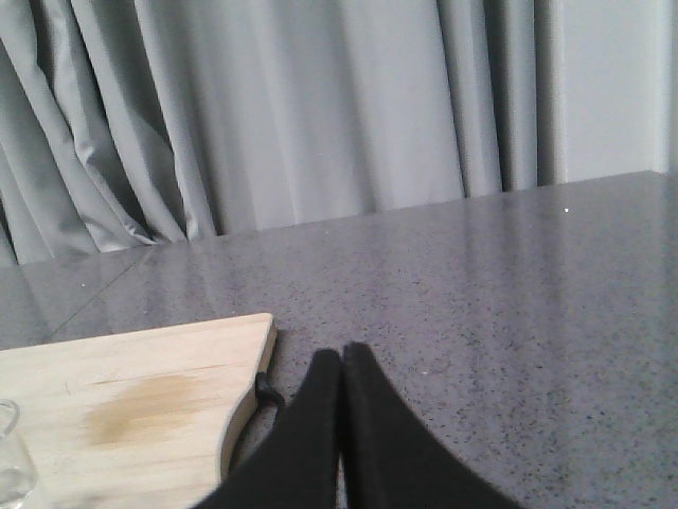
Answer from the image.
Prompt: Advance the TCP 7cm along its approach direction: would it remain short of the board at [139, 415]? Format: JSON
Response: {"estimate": true}

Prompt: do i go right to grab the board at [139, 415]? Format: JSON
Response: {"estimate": false}

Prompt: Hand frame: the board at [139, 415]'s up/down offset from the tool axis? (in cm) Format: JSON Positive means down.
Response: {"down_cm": 12.1}

